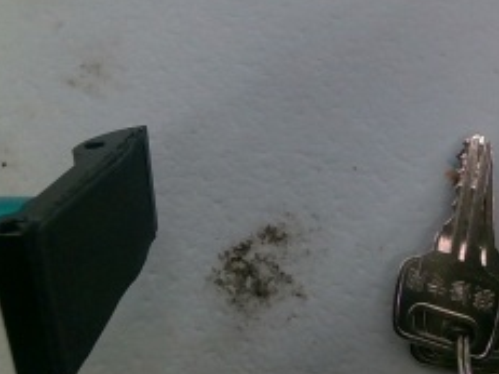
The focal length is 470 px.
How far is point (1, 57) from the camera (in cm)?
14.0
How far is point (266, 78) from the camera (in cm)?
13.4
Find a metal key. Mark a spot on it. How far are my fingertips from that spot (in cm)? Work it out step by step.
Where the fingertips would meet: at (349, 156), depth ~ 11.4 cm
Metal key: at (448, 290), depth ~ 10.8 cm
Forward = object depth - fingertip depth = 10.8 - 11.4 = -0.6 cm
Right of the fingertips ~ 2.3 cm
Down from the fingertips ~ 3.1 cm
Distance = sqrt(forward**2 + right**2 + down**2) = sqrt((-0.6)**2 + 2.3**2 + 3.1**2) = 3.9 cm
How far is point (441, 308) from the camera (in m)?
0.107
